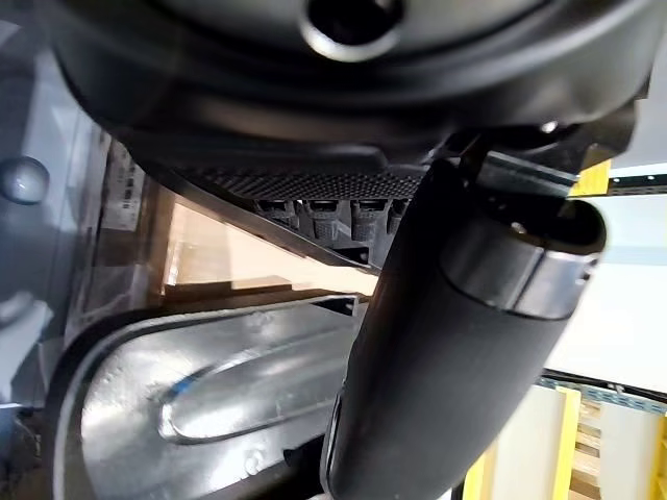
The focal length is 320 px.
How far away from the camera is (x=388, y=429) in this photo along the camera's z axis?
0.07m

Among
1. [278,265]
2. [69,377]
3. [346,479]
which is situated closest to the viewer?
[346,479]

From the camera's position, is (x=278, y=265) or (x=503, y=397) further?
(x=278, y=265)

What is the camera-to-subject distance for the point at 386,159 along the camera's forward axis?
0.197ft

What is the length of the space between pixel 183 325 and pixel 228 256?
63 mm

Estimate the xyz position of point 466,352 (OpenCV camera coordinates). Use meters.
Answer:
(0.023, 0.017, 0.062)

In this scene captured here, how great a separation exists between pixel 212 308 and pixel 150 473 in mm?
96

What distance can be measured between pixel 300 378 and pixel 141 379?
11.3cm

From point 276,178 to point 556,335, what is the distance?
0.247 ft

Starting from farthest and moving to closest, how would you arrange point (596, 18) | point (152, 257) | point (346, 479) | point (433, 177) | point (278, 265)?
point (278, 265)
point (152, 257)
point (346, 479)
point (433, 177)
point (596, 18)

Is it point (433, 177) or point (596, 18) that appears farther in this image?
point (433, 177)

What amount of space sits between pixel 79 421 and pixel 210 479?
3.80 inches

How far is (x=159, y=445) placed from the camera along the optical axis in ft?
0.58

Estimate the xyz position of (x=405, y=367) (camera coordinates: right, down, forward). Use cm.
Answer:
(1.2, 2.2, 6.8)

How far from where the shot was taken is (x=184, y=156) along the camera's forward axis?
6.0 centimetres

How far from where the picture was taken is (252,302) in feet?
0.65

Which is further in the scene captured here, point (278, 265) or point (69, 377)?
point (278, 265)

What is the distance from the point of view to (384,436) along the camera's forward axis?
7.6cm

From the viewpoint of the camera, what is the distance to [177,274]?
7.80 inches

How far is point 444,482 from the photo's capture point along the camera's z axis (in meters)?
0.08

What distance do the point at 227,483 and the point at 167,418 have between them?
77mm

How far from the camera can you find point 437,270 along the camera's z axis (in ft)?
0.19

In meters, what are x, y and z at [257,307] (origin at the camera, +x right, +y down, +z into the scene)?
(-0.057, 0.027, 0.195)
